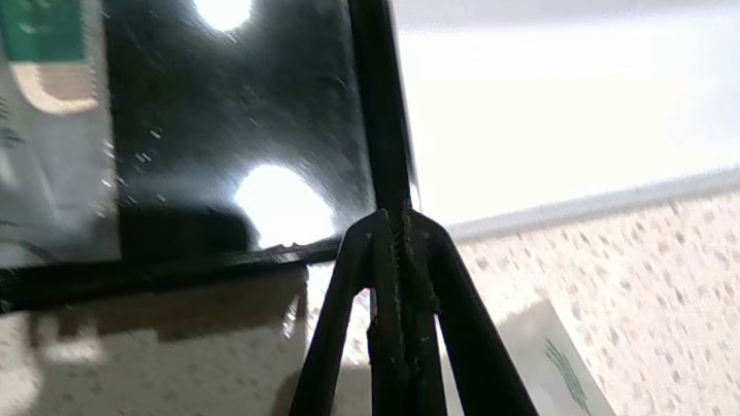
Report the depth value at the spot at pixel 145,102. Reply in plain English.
Estimated at 0.248 m.
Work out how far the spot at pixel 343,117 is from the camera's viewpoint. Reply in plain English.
About 0.258 m.
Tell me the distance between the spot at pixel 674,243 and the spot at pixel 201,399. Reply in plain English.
Approximately 0.195 m.
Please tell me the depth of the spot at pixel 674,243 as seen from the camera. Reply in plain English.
0.275 m, roughly.
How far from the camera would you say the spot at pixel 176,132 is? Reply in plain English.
It's about 0.249 m away.
